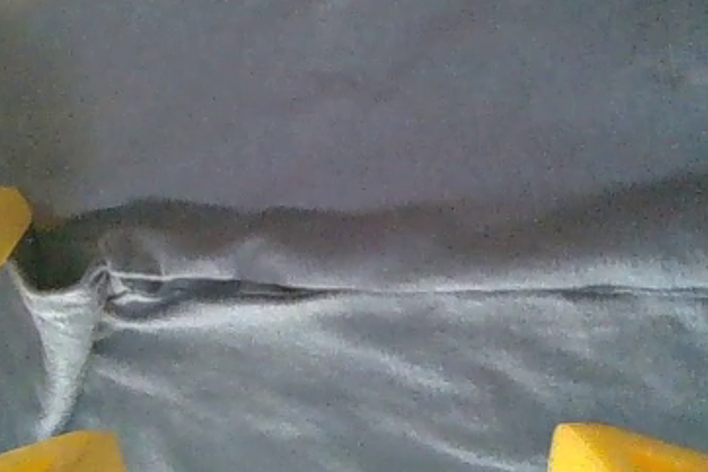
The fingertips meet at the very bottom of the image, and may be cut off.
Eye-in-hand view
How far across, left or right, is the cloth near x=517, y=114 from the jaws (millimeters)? 47 millimeters to the right
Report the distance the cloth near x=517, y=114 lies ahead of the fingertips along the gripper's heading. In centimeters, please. approximately 11.2 centimeters
